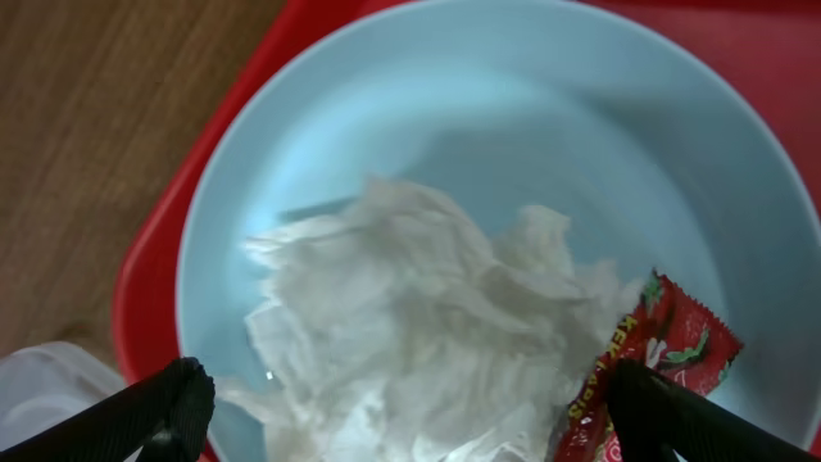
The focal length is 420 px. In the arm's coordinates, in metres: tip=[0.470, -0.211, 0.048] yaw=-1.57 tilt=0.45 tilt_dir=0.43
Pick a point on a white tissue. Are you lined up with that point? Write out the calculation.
White tissue: at (431, 329)
Going straight down, the gripper lands at: (428, 340)
Gap right in the picture: about 0.001 m
Gap up in the picture: about 0.003 m
Picture right, in the arm's axes = (cos(yaw), sin(yaw)) = (cos(-1.57), sin(-1.57)) = (0.001, -1.000)
Picture up, in the arm's axes = (-sin(yaw), cos(yaw)) = (1.000, 0.001)
Move = gap right * picture right + gap up * picture up = 0.001 * (0.001, -1.000) + 0.003 * (1.000, 0.001) = (0.003, -0.001) m
Target = tip + move = (0.470, -0.211) + (0.003, -0.001) = (0.473, -0.212) m
Distance to move = sqrt(0.003^2 + (-0.001)^2) = 0.003 m
Lined up (within 0.02 m)? 0.003 < 0.02, so yes
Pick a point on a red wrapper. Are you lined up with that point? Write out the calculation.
Red wrapper: at (671, 335)
Going straight down, the gripper lands at: (428, 340)
Gap right in the picture: about 0.063 m
Gap up in the picture: about 0.008 m
Picture right, in the arm's axes = (cos(yaw), sin(yaw)) = (cos(-1.57), sin(-1.57)) = (0.001, -1.000)
Picture up, in the arm's axes = (-sin(yaw), cos(yaw)) = (1.000, 0.001)
Move = gap right * picture right + gap up * picture up = 0.063 * (0.001, -1.000) + 0.008 * (1.000, 0.001) = (0.008, -0.063) m
Target = tip + move = (0.470, -0.211) + (0.008, -0.063) = (0.478, -0.274) m
Distance to move = sqrt(0.008^2 + (-0.063)^2) = 0.064 m
Lined up (within 0.02 m)? 0.064 >= 0.02, so no
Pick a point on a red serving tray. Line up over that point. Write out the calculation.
Red serving tray: at (753, 37)
Going straight down, the gripper lands at: (428, 340)
Gap right in the picture: about 0.093 m
Gap up in the picture: about 0.092 m
Picture right, in the arm's axes = (cos(yaw), sin(yaw)) = (cos(-1.57), sin(-1.57)) = (0.001, -1.000)
Picture up, in the arm's axes = (-sin(yaw), cos(yaw)) = (1.000, 0.001)
Move = gap right * picture right + gap up * picture up = 0.093 * (0.001, -1.000) + 0.092 * (1.000, 0.001) = (0.092, -0.093) m
Target = tip + move = (0.470, -0.211) + (0.092, -0.093) = (0.562, -0.304) m
Distance to move = sqrt(0.092^2 + (-0.093)^2) = 0.131 m
Lined up before the move (within 0.02 m)? 0.131 >= 0.02, so no
